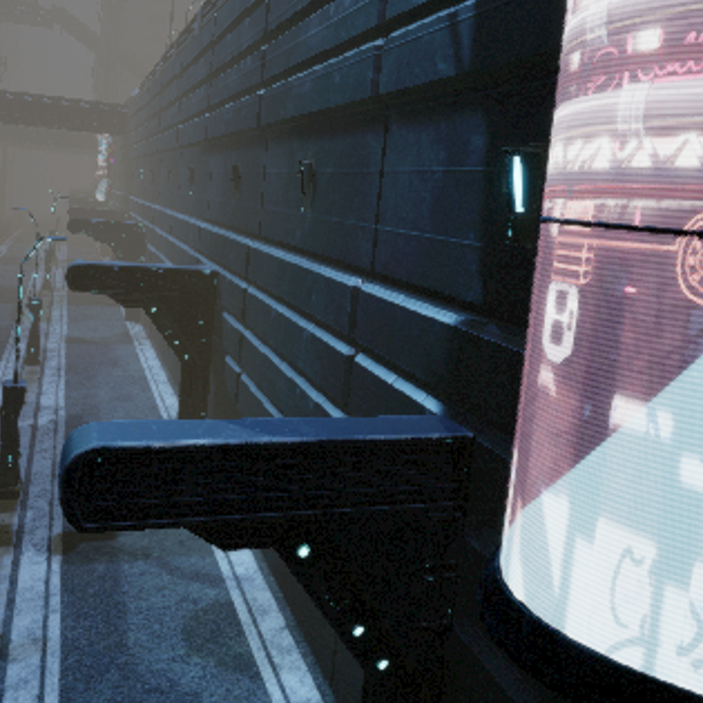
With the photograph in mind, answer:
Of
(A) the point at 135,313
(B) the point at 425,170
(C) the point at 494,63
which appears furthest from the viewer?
(A) the point at 135,313

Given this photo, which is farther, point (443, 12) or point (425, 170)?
point (425, 170)

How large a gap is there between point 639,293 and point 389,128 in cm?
478

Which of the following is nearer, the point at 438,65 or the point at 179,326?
the point at 438,65

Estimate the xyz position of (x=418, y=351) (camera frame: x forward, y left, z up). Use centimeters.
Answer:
(787, -70, 5)

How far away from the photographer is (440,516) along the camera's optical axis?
22.4 ft

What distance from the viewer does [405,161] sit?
8.61 metres

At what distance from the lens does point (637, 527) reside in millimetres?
5152

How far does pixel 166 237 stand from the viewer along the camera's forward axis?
26.9 metres

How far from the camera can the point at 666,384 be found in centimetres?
509

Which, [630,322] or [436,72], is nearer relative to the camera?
[630,322]

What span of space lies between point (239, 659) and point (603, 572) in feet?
24.6

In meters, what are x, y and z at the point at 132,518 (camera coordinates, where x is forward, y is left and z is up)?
(5.82, 1.77, -1.31)

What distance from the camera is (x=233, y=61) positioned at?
1697 centimetres

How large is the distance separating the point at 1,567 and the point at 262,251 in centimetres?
737

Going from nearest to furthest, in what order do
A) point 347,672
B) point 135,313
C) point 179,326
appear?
point 347,672 → point 179,326 → point 135,313

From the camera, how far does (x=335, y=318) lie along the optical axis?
1015 cm

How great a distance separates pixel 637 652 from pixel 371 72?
23.1ft

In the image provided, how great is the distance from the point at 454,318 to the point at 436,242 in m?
1.09

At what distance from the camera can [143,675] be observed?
10.7m

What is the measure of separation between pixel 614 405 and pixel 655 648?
153 centimetres

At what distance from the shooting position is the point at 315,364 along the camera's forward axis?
1091 centimetres

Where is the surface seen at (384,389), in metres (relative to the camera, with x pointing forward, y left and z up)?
(8.66, -0.37, -0.40)
